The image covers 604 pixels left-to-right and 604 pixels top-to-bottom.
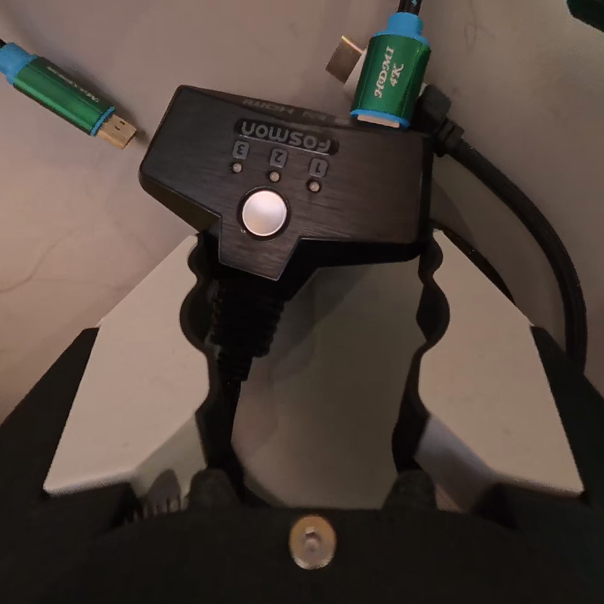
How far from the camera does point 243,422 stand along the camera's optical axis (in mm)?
185

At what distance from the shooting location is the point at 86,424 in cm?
7.1

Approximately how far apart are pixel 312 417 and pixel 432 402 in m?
0.121

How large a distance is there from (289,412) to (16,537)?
13.3cm

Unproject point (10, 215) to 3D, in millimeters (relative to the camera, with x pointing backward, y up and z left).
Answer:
(-153, 34, 112)

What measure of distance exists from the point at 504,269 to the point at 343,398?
95mm

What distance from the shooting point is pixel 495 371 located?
0.254 feet

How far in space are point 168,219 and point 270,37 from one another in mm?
80

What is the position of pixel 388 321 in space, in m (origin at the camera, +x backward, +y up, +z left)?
(-0.175, -0.008, -0.040)

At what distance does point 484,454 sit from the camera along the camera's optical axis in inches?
2.51

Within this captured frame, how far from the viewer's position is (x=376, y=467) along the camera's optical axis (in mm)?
196

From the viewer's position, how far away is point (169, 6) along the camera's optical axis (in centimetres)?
13.5

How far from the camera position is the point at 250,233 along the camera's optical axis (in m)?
0.121

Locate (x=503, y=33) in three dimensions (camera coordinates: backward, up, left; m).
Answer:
(-0.144, 0.107, -0.081)

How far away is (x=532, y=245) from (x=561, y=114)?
5.6 centimetres

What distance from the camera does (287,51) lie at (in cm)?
14.2

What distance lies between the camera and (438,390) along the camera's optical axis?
0.074 metres
